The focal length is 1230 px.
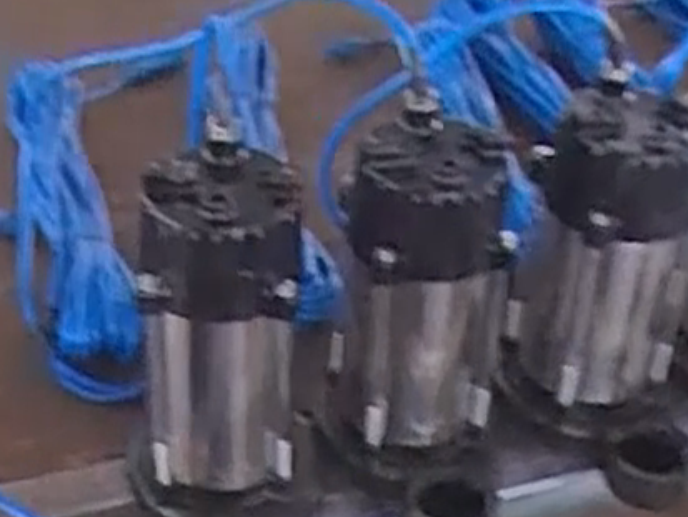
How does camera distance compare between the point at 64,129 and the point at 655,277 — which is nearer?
the point at 655,277

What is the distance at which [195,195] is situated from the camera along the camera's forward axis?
649mm

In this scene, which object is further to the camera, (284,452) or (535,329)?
(535,329)

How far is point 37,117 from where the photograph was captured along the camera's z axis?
0.995m

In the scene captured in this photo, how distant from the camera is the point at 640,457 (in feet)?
2.597

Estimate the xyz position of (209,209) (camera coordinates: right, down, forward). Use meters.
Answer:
(-0.071, -0.026, 0.639)

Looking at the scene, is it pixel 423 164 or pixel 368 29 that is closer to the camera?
pixel 423 164

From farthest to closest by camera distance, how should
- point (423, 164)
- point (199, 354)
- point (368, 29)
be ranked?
1. point (368, 29)
2. point (199, 354)
3. point (423, 164)

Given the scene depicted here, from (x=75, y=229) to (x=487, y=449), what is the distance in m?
0.344

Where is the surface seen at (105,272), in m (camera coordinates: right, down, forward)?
(-0.174, 0.010, 0.890)

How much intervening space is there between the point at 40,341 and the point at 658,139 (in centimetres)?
44.3

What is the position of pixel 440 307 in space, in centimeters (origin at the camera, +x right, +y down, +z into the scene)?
(5.6, 2.8, 71.0)

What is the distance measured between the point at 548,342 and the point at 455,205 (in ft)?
0.702

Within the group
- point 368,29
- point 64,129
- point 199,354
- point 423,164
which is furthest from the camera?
point 368,29

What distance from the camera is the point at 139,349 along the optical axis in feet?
2.783

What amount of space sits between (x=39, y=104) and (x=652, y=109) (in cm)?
48.6

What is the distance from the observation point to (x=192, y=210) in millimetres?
637

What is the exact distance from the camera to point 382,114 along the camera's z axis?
2.434 ft

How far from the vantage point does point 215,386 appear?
31.42 inches

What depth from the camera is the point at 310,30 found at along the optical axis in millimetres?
1168

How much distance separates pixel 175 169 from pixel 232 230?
0.054 meters

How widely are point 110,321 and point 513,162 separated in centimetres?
32.4

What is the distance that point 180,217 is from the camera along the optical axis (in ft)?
2.082
